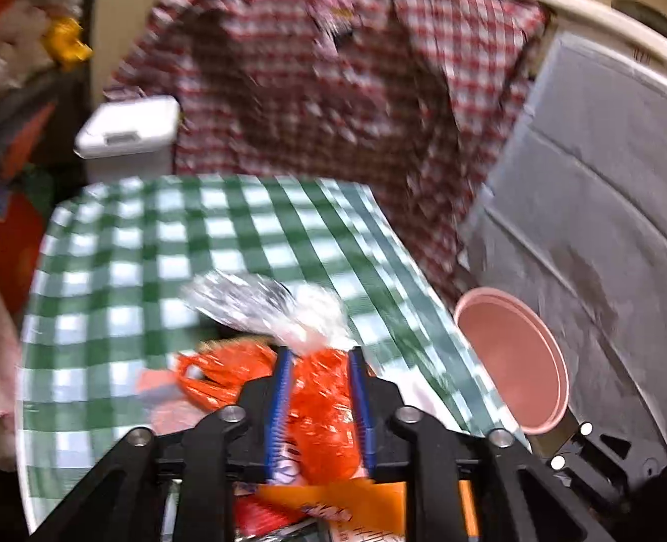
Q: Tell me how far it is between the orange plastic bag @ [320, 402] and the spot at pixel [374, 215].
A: 35 cm
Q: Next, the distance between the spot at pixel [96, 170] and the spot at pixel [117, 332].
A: 39 cm
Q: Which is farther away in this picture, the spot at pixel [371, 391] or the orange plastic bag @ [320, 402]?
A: The orange plastic bag @ [320, 402]
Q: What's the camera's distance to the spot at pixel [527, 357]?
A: 47 cm
